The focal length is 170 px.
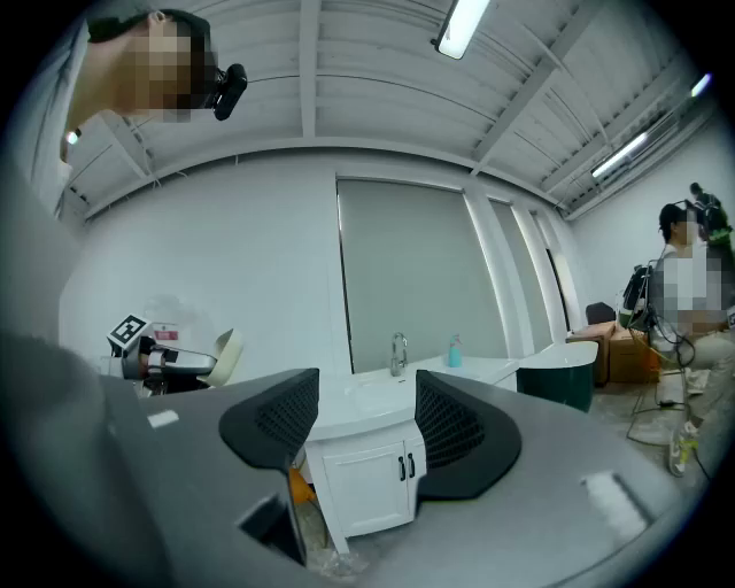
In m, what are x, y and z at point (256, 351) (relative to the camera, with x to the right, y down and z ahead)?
(-0.681, 0.379, 0.915)

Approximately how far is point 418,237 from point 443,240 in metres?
0.282

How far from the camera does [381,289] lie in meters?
1.319

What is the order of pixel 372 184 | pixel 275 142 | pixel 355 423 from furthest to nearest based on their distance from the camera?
pixel 372 184
pixel 275 142
pixel 355 423

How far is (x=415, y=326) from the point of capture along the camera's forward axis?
129.3 cm

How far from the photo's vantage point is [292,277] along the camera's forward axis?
1074 millimetres

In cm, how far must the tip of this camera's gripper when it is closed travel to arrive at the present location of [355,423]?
50.2

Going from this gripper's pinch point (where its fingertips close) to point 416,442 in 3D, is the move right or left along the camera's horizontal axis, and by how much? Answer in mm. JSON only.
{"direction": "right", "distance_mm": 182}

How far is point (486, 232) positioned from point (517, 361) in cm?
148.2

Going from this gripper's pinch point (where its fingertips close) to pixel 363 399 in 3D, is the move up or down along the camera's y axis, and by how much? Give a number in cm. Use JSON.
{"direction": "down", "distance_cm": 40.9}

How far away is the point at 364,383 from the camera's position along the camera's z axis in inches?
34.09

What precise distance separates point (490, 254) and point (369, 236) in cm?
132.8

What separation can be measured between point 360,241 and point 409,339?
86.7 centimetres

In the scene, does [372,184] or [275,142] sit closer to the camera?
[275,142]

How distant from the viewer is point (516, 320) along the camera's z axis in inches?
53.76

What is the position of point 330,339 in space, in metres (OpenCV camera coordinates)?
(-0.234, 0.302, 1.017)

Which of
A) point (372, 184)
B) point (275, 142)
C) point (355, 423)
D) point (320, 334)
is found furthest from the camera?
point (372, 184)

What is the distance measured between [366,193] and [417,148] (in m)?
0.704

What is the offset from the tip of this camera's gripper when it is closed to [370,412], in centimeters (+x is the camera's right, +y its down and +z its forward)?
(1.2, 36.1, 40.5)

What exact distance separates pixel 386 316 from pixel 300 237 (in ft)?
2.780

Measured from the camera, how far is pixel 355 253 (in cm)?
136.0

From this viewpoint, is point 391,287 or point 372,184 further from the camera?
point 372,184

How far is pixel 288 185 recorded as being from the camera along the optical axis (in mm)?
1258

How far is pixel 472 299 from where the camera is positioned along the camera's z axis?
4.849 feet

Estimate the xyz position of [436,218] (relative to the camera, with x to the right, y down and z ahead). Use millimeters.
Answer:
(705, -735, 1658)

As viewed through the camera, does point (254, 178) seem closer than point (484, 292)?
Yes

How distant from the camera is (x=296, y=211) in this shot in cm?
120.4
